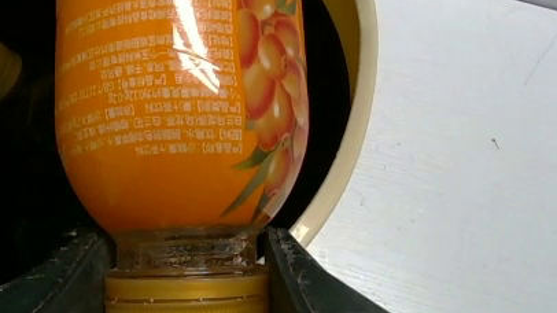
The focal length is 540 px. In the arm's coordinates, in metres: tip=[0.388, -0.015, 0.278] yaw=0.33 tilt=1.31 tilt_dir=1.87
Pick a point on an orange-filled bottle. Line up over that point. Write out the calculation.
Orange-filled bottle: pixel (181, 89)
Going straight down, the gripper lands at: (189, 238)
Error right in the picture ≈ -0.006 m
Error up in the picture ≈ 0.021 m
Picture right, in the arm's axes = (cos(yaw), sin(yaw)) = (cos(0.33), sin(0.33)) = (0.946, 0.324)
Picture up, in the arm's axes = (-sin(yaw), cos(yaw)) = (-0.324, 0.946)
Move = error right × picture right + error up × picture up = -0.006 × (0.946, 0.324) + 0.021 × (-0.324, 0.946) = (-0.012, 0.018) m
Goal = tip + move = (0.388, -0.015) + (-0.012, 0.018) = (0.376, 0.003) m
Length of the move = √((-0.012)² + 0.018²) = 0.022 m
Lined up before the move (within 0.02 m)? 0.022 ≥ 0.02, so no
